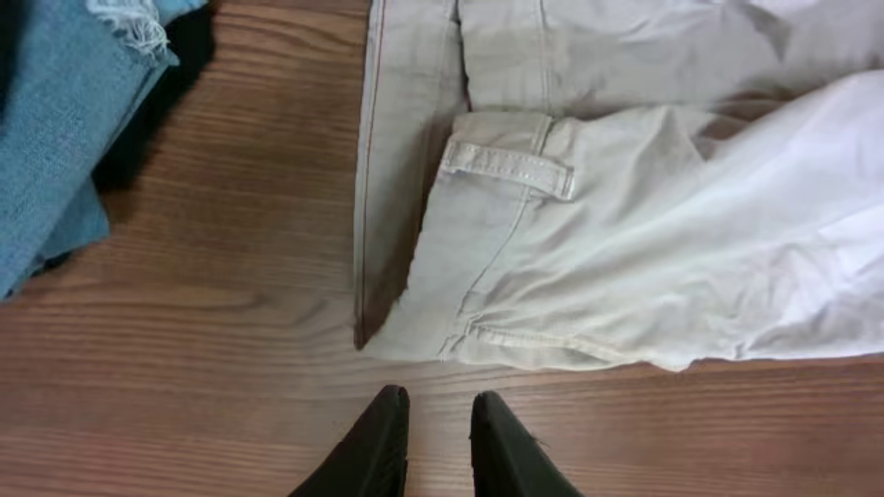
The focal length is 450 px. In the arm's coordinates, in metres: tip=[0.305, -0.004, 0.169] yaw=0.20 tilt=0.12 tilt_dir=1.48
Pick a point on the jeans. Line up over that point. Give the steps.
Jeans: pixel (55, 124)
Where the gripper would land: (432, 219)
Gap right in the picture ~ -0.145 m
Gap up in the picture ~ 0.050 m
Picture right, in the arm's axes = (cos(yaw), sin(yaw)) = (cos(0.20), sin(0.20)) = (0.980, 0.199)
Picture up, in the arm's axes = (-sin(yaw), cos(yaw)) = (-0.199, 0.980)
Move = gap right * picture right + gap up * picture up = -0.145 * (0.980, 0.199) + 0.050 * (-0.199, 0.980) = (-0.152, 0.020) m
New position = tip + move = (0.305, -0.004) + (-0.152, 0.020) = (0.153, 0.016) m
Length of the move = sqrt((-0.152)**2 + 0.020**2) = 0.153 m
Lined up before the move (within 0.02 m)? 0.153 >= 0.02, so no
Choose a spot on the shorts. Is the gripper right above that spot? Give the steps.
Shorts: pixel (620, 262)
Where the gripper would land: (432, 219)
Gap right in the picture ~ 0.104 m
Gap up in the picture ~ -0.024 m
Picture right, in the arm's axes = (cos(yaw), sin(yaw)) = (cos(0.20), sin(0.20)) = (0.980, 0.199)
Picture up, in the arm's axes = (-sin(yaw), cos(yaw)) = (-0.199, 0.980)
Move = gap right * picture right + gap up * picture up = 0.104 * (0.980, 0.199) + (-0.024) * (-0.199, 0.980) = (0.107, -0.003) m
New position = tip + move = (0.305, -0.004) + (0.107, -0.003) = (0.412, -0.007) m
Length of the move = sqrt(0.107**2 + (-0.003)**2) = 0.107 m
Lined up (within 0.02 m)? 0.107 >= 0.02, so no
